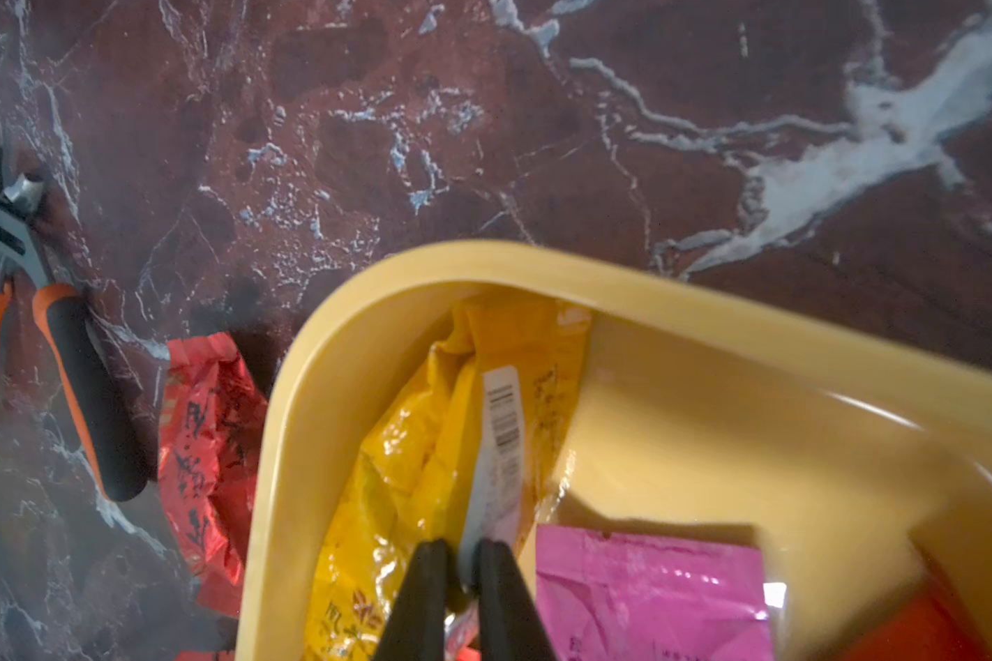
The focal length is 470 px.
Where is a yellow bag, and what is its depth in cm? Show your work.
Pixel: (417, 461)
Endpoints: (349, 478), (521, 545)
Size in the image = sqrt((521 - 349)^2 + (545 - 478)^2) = 185 px
Real size ≈ 4.0 cm
Distance from the camera = focal length * real size / size in the image = 470 * 4.0 / 185 = 10.2 cm
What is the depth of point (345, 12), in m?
0.156
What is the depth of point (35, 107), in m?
0.256
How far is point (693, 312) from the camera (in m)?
0.059
